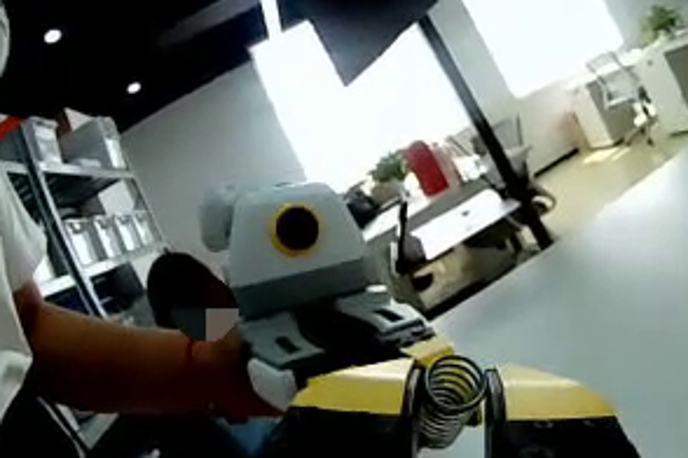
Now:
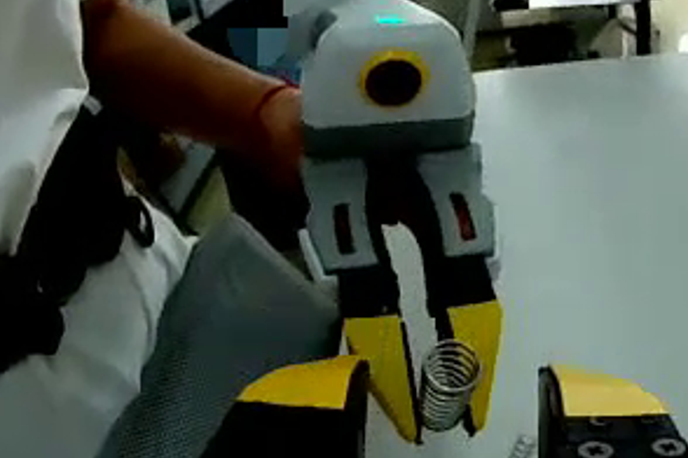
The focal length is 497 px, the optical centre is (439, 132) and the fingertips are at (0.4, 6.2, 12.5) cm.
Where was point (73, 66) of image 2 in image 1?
[15, 332]
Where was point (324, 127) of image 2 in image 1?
[253, 284]
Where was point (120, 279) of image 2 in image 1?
out of view
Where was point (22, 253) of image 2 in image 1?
out of view
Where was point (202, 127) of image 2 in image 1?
[142, 396]
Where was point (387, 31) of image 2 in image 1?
[282, 191]
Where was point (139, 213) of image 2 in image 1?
out of view
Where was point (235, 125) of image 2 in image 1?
[170, 381]
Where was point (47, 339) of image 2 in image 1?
out of view
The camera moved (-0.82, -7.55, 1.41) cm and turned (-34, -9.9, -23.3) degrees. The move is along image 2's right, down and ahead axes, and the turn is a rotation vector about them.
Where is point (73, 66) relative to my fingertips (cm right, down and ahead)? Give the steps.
In image 1: (15, 332)
Lens distortion: too large to triangulate
Depth: about 21.5 cm
Right of the camera: about -19.9 cm
Down from the camera: about -3.6 cm
Offset = (right, down, depth) - fingertips = (-19.9, -3.6, 21.5) - (0.4, 6.2, 12.5) = (-20.3, -9.8, 9.0) cm
Between the fingers? no
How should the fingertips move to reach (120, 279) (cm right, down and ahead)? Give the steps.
In image 1: out of view, so can't triangulate
Depth: about 23.8 cm
Right of the camera: about -18.6 cm
Down from the camera: about 8.6 cm
Offset = (right, down, depth) - fingertips = (-18.6, 8.6, 23.8) - (0.4, 6.2, 12.5) = (-19.0, 2.4, 11.3) cm
Between the fingers? no
